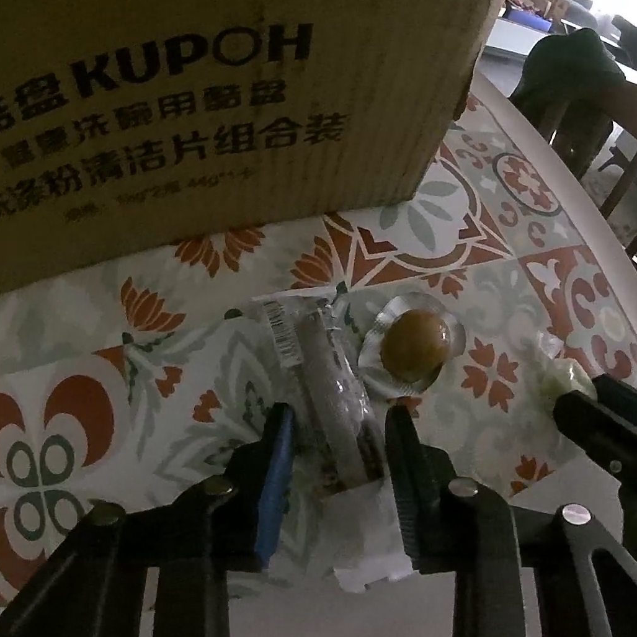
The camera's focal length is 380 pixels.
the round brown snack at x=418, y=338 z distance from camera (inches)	5
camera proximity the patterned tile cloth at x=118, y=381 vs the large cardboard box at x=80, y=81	large cardboard box
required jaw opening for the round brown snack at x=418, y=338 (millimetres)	27
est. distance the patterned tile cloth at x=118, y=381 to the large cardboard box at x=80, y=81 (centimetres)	10
